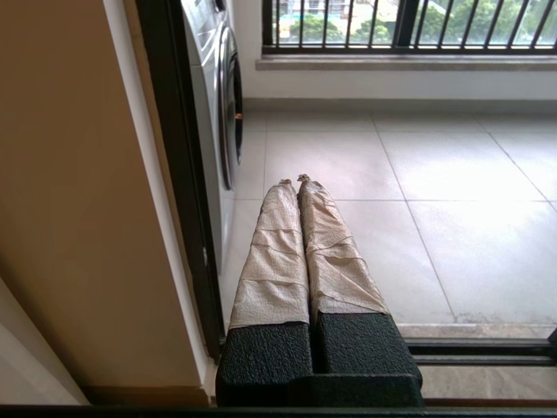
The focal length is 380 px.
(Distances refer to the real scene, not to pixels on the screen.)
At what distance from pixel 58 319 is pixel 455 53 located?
2321mm

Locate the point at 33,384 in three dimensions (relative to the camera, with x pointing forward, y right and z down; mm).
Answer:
(629, -432, 310)

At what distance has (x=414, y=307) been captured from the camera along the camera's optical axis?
1214 mm

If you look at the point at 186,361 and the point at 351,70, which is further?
the point at 351,70

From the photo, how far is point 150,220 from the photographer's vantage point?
550 mm

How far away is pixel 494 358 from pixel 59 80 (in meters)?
1.129

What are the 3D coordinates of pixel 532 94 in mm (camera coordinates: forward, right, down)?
(2232, 1487, -667)

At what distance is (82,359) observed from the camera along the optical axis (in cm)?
81.8

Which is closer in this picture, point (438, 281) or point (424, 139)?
point (438, 281)

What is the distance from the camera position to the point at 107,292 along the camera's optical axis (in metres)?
0.664

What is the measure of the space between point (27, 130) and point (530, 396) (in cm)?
117.0

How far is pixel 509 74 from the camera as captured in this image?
215.5 centimetres

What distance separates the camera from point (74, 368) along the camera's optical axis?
844 millimetres

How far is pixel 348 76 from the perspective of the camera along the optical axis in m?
2.143

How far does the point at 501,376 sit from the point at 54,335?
1.061 metres

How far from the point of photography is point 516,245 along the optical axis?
143.0cm

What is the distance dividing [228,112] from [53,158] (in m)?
0.676

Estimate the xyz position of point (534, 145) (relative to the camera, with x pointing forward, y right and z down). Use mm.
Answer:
(1963, 1319, -326)

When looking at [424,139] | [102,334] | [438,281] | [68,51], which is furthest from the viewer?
[424,139]

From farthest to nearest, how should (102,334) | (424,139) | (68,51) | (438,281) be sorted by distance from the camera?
(424,139) → (438,281) → (102,334) → (68,51)

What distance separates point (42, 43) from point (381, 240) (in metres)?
1.267

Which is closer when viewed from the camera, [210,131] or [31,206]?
[31,206]

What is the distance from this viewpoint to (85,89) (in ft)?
1.371
